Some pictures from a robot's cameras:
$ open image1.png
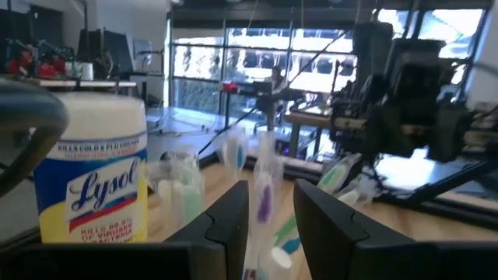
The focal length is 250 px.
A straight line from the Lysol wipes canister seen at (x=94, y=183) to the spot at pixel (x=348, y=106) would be 0.30 meters long.
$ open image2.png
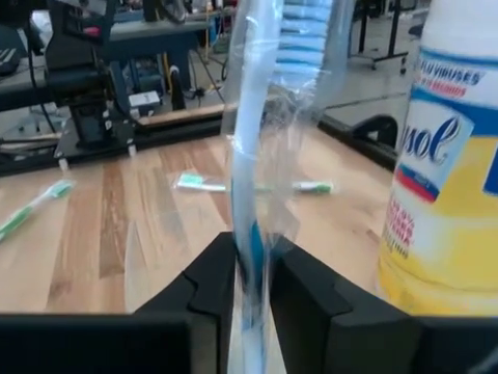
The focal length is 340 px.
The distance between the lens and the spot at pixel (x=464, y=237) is 0.19 meters.
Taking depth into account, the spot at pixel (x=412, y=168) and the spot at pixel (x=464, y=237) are 0.04 meters apart.
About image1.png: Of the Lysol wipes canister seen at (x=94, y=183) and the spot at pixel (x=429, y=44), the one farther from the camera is the spot at pixel (x=429, y=44).
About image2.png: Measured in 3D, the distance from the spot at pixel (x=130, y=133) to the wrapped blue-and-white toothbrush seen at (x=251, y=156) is 0.51 meters.
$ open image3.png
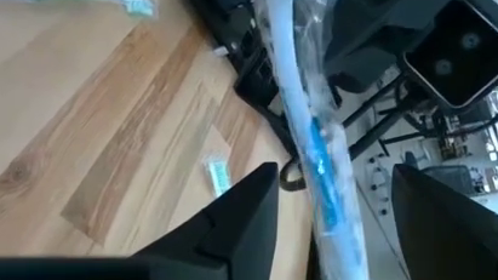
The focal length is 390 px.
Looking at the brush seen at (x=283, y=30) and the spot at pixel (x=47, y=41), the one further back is the spot at pixel (x=47, y=41).
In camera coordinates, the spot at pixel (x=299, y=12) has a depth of 0.10 meters.
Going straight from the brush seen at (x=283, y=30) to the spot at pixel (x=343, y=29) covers 0.03 meters.
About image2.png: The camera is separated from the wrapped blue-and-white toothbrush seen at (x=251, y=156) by 0.08 meters.
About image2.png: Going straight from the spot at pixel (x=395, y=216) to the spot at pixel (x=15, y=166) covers 0.53 meters.
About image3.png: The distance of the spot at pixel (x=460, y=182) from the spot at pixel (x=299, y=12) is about 5.29 meters.
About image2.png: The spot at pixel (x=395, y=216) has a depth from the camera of 0.23 meters.
